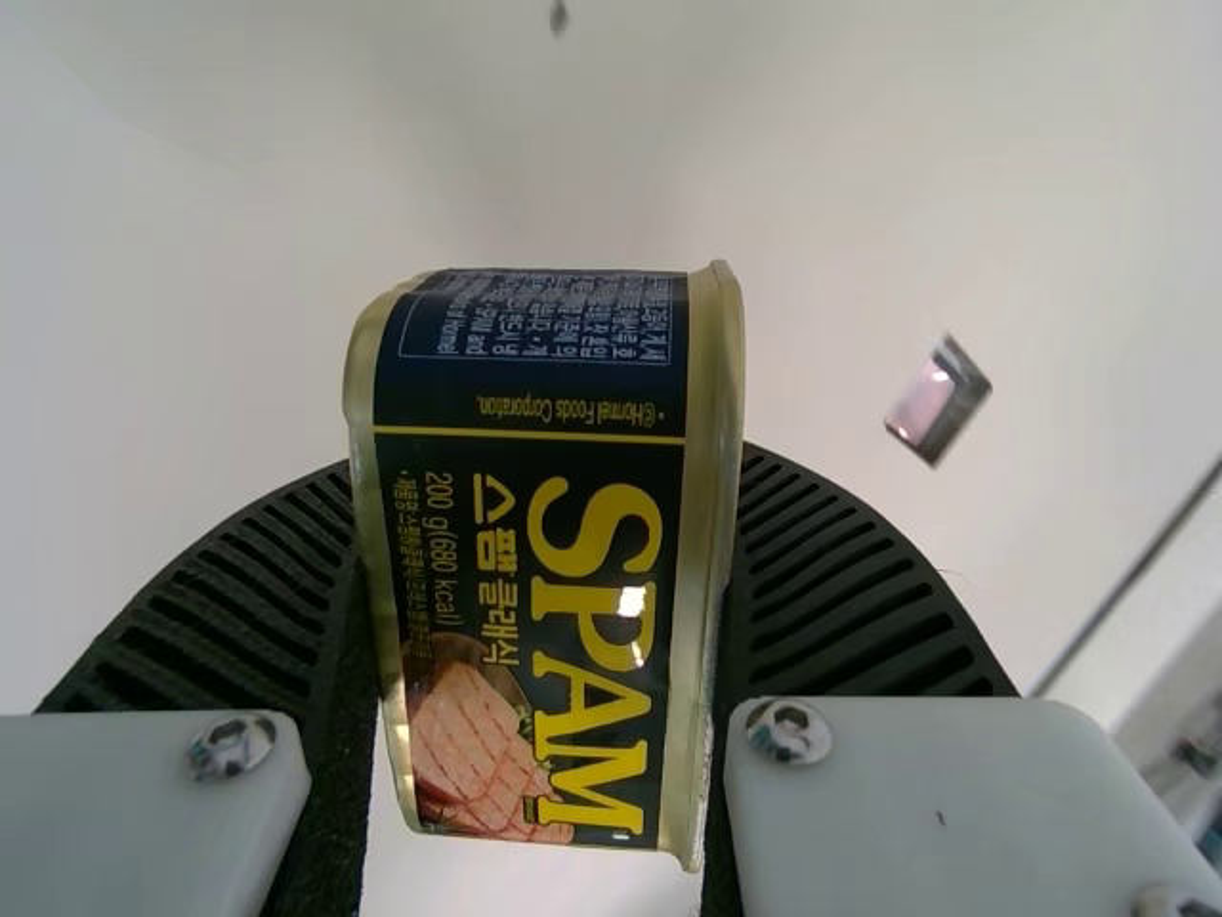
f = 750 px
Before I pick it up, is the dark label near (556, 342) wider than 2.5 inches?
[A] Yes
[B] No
B
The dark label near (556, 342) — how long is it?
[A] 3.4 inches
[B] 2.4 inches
A
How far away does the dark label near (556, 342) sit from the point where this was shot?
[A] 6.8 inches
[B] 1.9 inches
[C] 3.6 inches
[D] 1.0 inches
C
